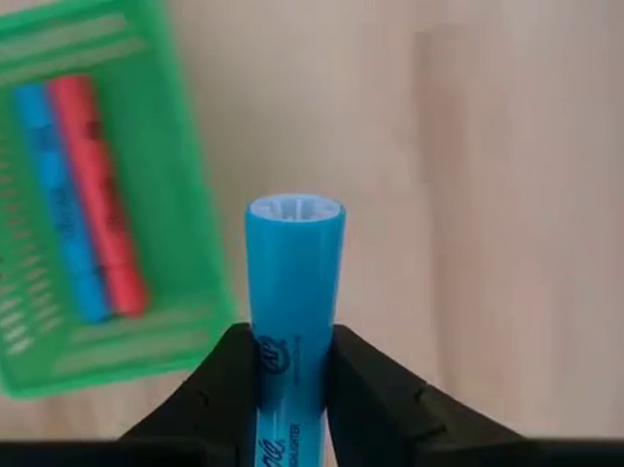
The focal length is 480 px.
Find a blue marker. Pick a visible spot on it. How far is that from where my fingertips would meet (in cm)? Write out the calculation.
Where the fingertips would meet: at (293, 350), depth ~ 11.0 cm
Blue marker: at (35, 110), depth ~ 21.8 cm
Forward = object depth - fingertip depth = 21.8 - 11.0 = 10.8 cm
Right of the fingertips ~ -10.9 cm
Down from the fingertips ~ -9.2 cm
Total distance = sqrt(forward**2 + right**2 + down**2) = sqrt(10.8**2 + (-10.9)**2 + (-9.2)**2) = 17.9 cm
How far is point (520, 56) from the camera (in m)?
0.228
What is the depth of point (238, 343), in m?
0.093
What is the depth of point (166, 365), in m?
0.207
